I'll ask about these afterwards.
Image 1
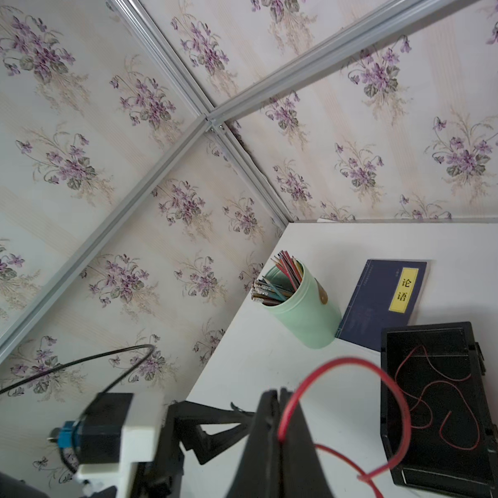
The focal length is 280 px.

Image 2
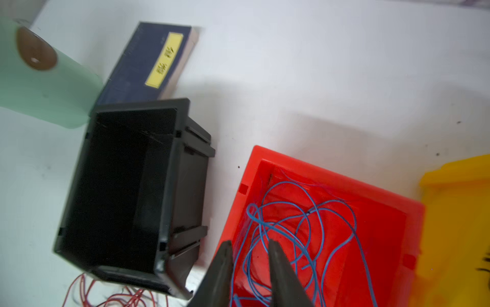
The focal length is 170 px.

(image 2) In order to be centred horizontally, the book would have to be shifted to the right.
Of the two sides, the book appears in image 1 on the right.
